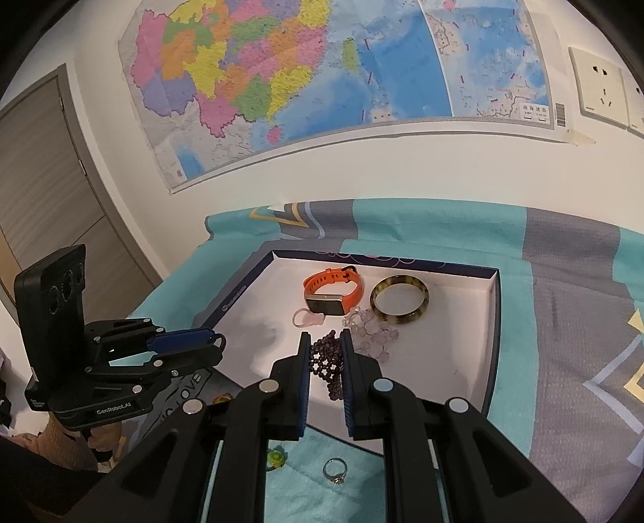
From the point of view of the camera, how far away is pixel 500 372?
0.499ft

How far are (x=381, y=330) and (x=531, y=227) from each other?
238 millimetres

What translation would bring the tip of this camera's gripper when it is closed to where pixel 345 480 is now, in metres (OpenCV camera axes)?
(0.015, 0.110, 0.005)

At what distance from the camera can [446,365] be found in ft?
0.585

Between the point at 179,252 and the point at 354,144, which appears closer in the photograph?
the point at 354,144

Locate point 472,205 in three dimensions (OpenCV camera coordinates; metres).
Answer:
(0.194, -0.095, 0.269)

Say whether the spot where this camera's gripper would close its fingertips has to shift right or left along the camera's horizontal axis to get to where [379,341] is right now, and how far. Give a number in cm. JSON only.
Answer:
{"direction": "right", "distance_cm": 4.9}

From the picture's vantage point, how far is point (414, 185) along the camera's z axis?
306 millimetres

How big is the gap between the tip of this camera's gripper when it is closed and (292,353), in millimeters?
122

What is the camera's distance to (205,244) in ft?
1.851

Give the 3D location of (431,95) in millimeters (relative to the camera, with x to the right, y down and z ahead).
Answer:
(127, -214, 210)

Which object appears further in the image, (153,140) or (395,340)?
(153,140)

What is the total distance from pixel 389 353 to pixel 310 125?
0.323 metres

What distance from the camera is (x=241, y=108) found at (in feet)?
1.112

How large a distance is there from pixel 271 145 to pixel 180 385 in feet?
1.284

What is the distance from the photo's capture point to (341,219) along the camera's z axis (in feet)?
1.256

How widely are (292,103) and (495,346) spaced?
390 mm

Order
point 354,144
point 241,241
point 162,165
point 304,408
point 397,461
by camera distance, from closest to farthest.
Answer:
point 397,461 → point 304,408 → point 354,144 → point 241,241 → point 162,165

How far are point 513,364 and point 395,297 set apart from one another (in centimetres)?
14.2

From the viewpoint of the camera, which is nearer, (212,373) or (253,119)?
(212,373)

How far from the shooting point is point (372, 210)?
34.7 cm

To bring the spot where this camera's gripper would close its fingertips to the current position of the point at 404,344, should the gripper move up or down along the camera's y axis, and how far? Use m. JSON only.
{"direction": "down", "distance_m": 0.023}

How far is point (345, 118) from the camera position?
0.285 meters

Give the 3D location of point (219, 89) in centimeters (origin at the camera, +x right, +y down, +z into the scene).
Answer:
(-19.0, -34.6, 32.3)

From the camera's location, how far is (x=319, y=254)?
1.019 ft

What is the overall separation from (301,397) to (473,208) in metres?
0.307

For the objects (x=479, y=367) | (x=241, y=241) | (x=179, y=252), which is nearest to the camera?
(x=479, y=367)
